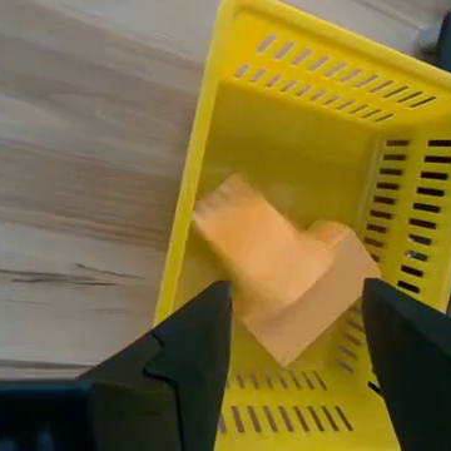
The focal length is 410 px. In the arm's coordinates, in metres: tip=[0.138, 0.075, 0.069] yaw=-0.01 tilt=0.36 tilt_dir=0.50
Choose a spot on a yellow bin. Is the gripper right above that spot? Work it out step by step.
Yellow bin: at (229, 163)
Spot straight below the gripper: (246, 248)
Offset right in the picture ≈ 0.001 m
Offset up in the picture ≈ 0.032 m
Picture right, in the arm's axes = (cos(yaw), sin(yaw)) = (cos(-0.01), sin(-0.01)) = (1.000, -0.010)
Picture up, in the arm's axes = (-sin(yaw), cos(yaw)) = (0.010, 1.000)
Move = offset right * picture right + offset up * picture up = 0.001 * (1.000, -0.010) + 0.032 * (0.010, 1.000) = (0.001, 0.032) m
Target = tip + move = (0.138, 0.075) + (0.001, 0.032) = (0.139, 0.107) m
Distance to move = sqrt(0.001^2 + 0.032^2) = 0.032 m
Lined up (within 0.02 m)? 0.032 >= 0.02, so no
